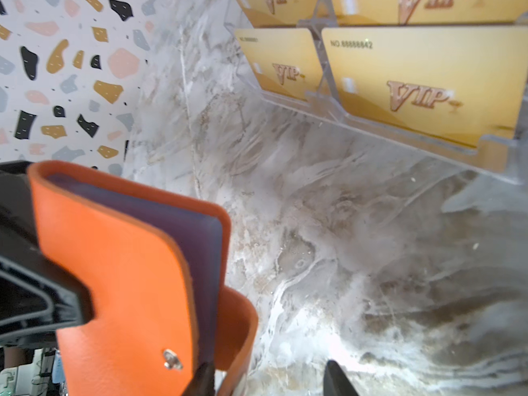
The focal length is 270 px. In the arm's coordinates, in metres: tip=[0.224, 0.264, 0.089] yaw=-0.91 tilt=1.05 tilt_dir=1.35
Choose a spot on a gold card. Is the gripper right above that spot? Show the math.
Gold card: at (433, 80)
Spot straight below the gripper: (371, 349)
Offset right in the image ≈ 0.057 m
Offset up in the image ≈ 0.100 m
Image right, in the arm's axes = (cos(yaw), sin(yaw)) = (cos(-0.91), sin(-0.91)) = (0.614, -0.790)
Image up, in the arm's axes = (-sin(yaw), cos(yaw)) = (0.790, 0.614)
Move = offset right × image right + offset up × image up = 0.057 × (0.614, -0.790) + 0.100 × (0.790, 0.614) = (0.114, 0.016) m
New position = tip + move = (0.224, 0.264) + (0.114, 0.016) = (0.338, 0.280) m
Distance to move = √(0.114² + 0.016²) = 0.115 m
Lined up (within 0.02 m)? 0.115 ≥ 0.02, so no
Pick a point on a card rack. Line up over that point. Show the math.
Card rack: at (508, 159)
Spot straight below the gripper: (371, 349)
Offset right in the image ≈ 0.070 m
Offset up in the image ≈ 0.076 m
Image right, in the arm's axes = (cos(yaw), sin(yaw)) = (cos(-0.91), sin(-0.91)) = (0.614, -0.790)
Image up, in the arm's axes = (-sin(yaw), cos(yaw)) = (0.790, 0.614)
Move = offset right × image right + offset up × image up = 0.070 × (0.614, -0.790) + 0.076 × (0.790, 0.614) = (0.103, -0.009) m
New position = tip + move = (0.224, 0.264) + (0.103, -0.009) = (0.327, 0.255) m
Distance to move = √(0.103² + (-0.009)²) = 0.103 m
Lined up before moving (within 0.02 m)? 0.103 ≥ 0.02, so no
